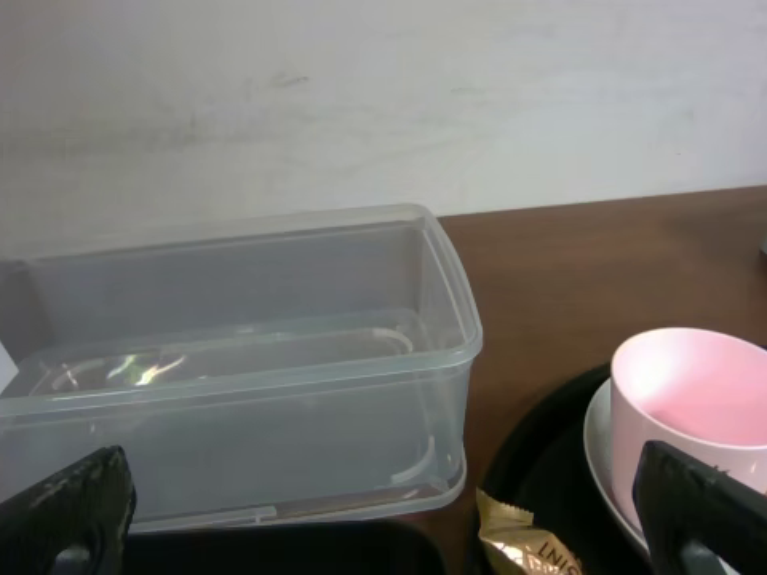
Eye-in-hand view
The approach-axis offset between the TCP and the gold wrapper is 3.2 inches.
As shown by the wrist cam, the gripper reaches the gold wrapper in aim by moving down.
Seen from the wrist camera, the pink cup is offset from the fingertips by 6.2 inches to the right.
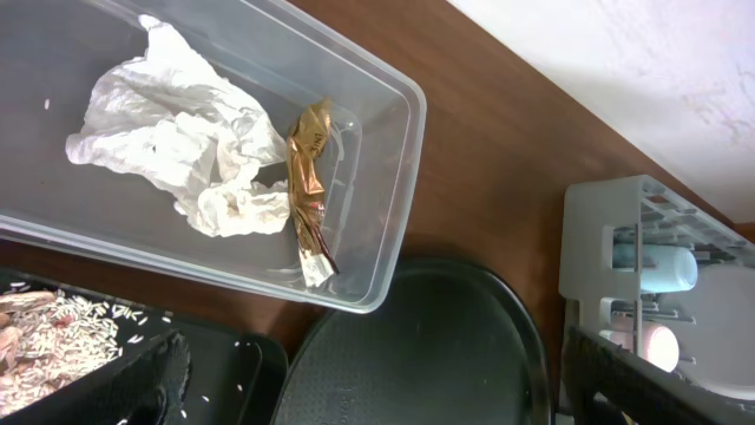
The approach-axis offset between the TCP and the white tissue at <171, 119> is 7.6 inches.
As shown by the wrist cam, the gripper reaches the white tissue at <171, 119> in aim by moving up.
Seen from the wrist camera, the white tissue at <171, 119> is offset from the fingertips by 5.6 inches to the left.
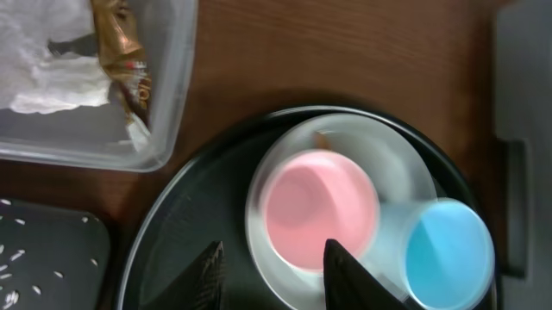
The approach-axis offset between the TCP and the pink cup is 5.7 inches.
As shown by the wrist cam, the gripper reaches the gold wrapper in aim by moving up.
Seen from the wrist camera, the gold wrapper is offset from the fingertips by 4.7 inches to the left.
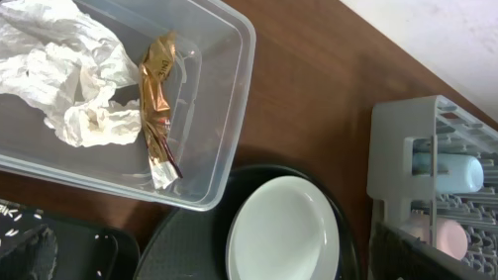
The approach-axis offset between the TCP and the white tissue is 7.5 inches.
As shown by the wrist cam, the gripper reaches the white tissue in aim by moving up.
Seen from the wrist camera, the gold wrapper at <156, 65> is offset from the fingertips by 2.3 inches to the left.
